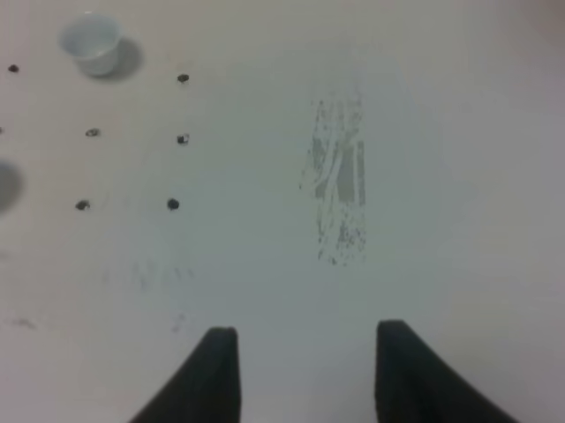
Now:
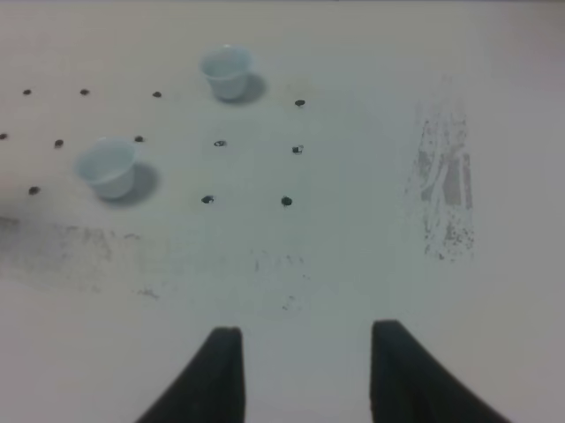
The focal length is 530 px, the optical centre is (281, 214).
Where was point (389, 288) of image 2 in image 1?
[283, 302]
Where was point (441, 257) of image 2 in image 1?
[334, 262]
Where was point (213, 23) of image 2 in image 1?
out of view
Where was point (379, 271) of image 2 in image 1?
[272, 283]
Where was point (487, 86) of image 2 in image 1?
[382, 57]
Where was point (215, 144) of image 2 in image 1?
[87, 133]
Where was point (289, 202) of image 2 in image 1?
[175, 205]
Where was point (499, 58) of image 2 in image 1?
[394, 22]
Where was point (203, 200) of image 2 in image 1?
[77, 206]
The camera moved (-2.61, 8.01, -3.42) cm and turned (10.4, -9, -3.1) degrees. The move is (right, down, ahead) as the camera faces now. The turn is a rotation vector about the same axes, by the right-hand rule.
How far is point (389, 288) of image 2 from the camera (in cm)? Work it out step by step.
Match in image 1: (283, 302)
Lens distortion: small
Corrected for the turn = (283, 302) rotated by (-10.4, 9, 3.1) degrees = (362, 409)
Shift in y = 409 - 288 = 121 px
Pixels from centre = 409 - 214 = 195 px
Depth = (focal length * move down - pixels from centre * move ahead) / shift = (530 * 8.01 - 195 * (-3.42)) / 121 = (4245.3 - (-666.9)) / 121 = 4912.2 / 121 = 40.6 cm
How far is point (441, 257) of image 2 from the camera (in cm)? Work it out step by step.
Match in image 1: (334, 262)
Lens distortion: small
Corrected for the turn = (334, 262) rotated by (-10.4, 9, 3.1) degrees = (418, 370)
Shift in y = 370 - 257 = 113 px
Pixels from centre = 370 - 214 = 156 px
Depth = (focal length * move down - pixels from centre * move ahead) / shift = (530 * 8.01 - 156 * (-3.42)) / 113 = (4245.3 - (-533.52)) / 113 = 4778.82 / 113 = 42.3 cm
